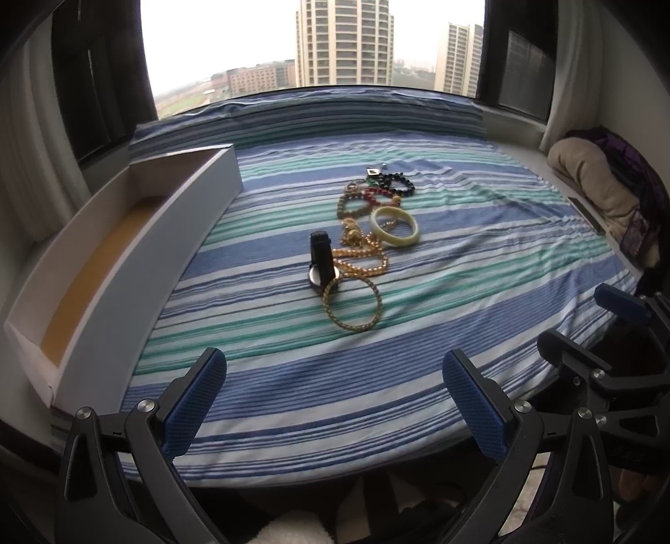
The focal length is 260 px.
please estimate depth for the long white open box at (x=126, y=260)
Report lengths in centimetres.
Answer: 21.9
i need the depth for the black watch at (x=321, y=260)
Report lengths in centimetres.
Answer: 28.2
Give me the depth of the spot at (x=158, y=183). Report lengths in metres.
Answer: 0.466
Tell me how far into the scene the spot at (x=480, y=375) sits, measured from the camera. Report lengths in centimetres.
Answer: 8.4
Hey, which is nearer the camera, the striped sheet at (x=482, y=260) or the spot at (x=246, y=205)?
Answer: striped sheet at (x=482, y=260)
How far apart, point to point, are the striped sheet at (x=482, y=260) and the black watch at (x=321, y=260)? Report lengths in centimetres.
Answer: 24.6
